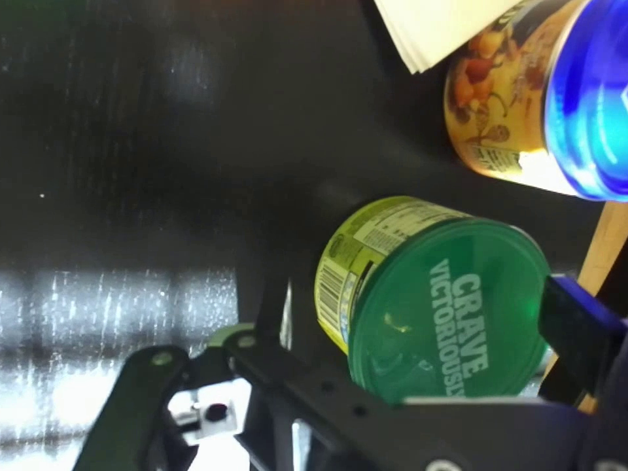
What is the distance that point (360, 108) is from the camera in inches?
8.17

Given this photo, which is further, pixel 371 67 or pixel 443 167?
pixel 443 167

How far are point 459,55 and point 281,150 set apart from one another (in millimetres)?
90

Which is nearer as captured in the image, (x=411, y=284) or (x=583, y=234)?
(x=411, y=284)

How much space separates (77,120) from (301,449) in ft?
0.438

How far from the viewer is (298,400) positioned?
0.088m

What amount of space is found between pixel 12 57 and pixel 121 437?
13.1cm

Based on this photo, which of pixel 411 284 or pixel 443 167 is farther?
pixel 443 167

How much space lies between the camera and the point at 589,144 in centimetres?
17.1

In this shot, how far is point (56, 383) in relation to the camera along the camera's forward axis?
0.189 meters

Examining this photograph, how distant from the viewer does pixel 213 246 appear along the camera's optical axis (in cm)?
19.9

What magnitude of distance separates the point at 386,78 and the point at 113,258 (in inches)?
5.29

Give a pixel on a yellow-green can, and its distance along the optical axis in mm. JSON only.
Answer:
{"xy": [352, 280], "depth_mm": 185}

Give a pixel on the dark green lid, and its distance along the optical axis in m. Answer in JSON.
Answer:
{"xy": [456, 307], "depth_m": 0.172}

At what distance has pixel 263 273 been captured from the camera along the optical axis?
211 mm

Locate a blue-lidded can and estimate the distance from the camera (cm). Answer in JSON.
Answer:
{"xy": [627, 98], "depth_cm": 17.8}

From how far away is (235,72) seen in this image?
0.602ft

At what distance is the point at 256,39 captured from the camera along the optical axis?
0.183 m

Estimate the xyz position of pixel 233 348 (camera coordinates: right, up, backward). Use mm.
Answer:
(-19, -27, -113)

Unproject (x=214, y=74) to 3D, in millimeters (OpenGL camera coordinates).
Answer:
(-37, 60, -181)
